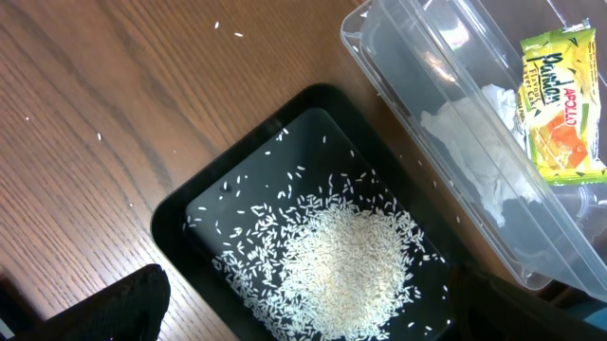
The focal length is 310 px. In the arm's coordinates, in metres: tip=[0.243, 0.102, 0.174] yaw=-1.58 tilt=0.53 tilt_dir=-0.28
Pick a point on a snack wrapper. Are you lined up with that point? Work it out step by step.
Snack wrapper: at (557, 98)
Going straight down, the gripper lands at: (271, 219)
Gap right in the picture: about 0.234 m
Gap up in the picture: about 0.106 m
Picture right, in the arm's axes = (cos(yaw), sin(yaw)) = (cos(-1.58), sin(-1.58)) = (-0.009, -1.000)
Picture up, in the arm's axes = (-sin(yaw), cos(yaw)) = (1.000, -0.009)
Move = gap right * picture right + gap up * picture up = 0.234 * (-0.009, -1.000) + 0.106 * (1.000, -0.009) = (0.104, -0.235) m
New position = tip + move = (0.243, 0.102) + (0.104, -0.235) = (0.347, -0.133) m
Length of the move = sqrt(0.104^2 + (-0.235)^2) = 0.257 m
Lined up (within 0.02 m)? 0.257 >= 0.02, so no
